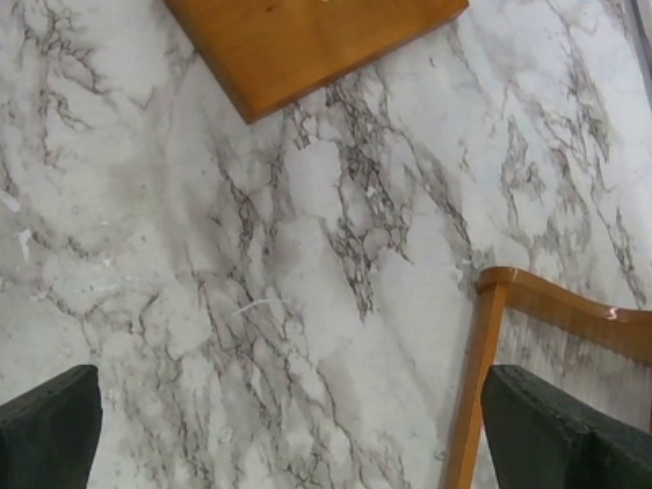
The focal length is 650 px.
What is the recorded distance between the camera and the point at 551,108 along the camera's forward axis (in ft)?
1.789

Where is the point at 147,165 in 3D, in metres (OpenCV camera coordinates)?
(-0.109, -0.047, 0.397)

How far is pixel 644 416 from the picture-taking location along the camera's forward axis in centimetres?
49.0

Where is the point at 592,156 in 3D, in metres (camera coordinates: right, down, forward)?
(0.225, -0.074, 0.550)

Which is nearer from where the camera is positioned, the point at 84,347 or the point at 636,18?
the point at 84,347

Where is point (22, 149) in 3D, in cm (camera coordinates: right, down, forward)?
(-17.4, -5.4, 37.1)

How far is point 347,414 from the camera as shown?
15.72 inches

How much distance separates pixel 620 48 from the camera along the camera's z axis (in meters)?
0.603

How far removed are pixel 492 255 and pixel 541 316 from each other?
57 millimetres

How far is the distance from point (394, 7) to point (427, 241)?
0.564 feet

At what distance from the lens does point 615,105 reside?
0.579 m

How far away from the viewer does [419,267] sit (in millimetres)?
451

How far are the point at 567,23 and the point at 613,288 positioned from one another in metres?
0.240

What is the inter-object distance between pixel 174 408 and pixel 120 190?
0.132 m

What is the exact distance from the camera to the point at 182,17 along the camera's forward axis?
0.423 metres

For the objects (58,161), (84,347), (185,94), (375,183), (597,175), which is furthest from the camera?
(597,175)

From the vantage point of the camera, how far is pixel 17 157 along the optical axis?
368mm

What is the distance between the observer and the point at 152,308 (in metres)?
0.373

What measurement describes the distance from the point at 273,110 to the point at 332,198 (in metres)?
0.069

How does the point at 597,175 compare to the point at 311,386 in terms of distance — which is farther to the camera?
the point at 597,175

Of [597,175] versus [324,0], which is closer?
[324,0]

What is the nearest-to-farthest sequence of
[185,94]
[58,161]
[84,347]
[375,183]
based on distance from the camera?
[84,347] < [58,161] < [185,94] < [375,183]

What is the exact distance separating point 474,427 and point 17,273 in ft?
0.939
